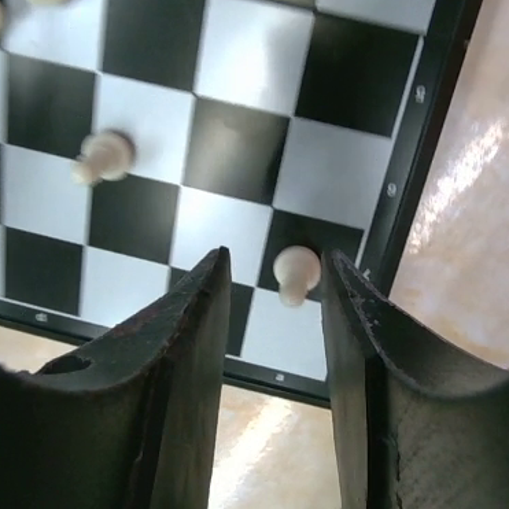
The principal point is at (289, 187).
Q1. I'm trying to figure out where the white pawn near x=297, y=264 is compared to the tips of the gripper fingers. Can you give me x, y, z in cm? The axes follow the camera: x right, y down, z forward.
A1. 0.6, 0.6, 3.1

